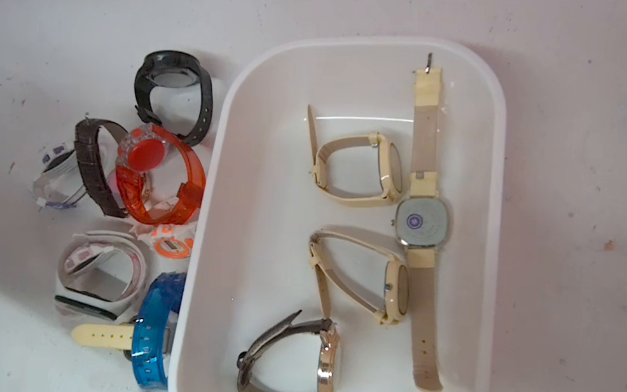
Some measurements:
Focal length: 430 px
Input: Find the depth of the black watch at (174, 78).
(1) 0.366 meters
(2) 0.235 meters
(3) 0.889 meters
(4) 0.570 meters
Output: (1) 0.366 meters
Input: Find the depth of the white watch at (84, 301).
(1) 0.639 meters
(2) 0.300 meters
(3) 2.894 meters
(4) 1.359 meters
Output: (2) 0.300 meters
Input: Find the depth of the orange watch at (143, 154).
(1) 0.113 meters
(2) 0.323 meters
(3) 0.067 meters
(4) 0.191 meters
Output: (2) 0.323 meters
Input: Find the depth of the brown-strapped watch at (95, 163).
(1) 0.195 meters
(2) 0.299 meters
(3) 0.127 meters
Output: (2) 0.299 meters
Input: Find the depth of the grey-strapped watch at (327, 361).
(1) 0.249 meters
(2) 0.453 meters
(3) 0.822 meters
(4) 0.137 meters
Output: (1) 0.249 meters
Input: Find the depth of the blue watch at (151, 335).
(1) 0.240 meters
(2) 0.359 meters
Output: (1) 0.240 meters
